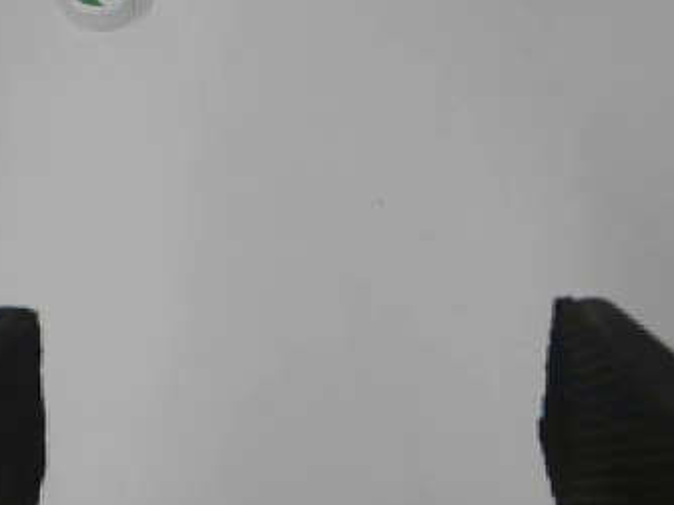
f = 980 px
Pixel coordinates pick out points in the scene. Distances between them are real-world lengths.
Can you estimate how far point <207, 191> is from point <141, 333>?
6.9 centimetres
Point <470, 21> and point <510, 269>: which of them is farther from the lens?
point <470, 21>
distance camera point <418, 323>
39.3 centimetres
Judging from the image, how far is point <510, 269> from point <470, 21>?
14.0 centimetres
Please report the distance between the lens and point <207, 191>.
40.9 centimetres
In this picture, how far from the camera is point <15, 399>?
10.8 centimetres
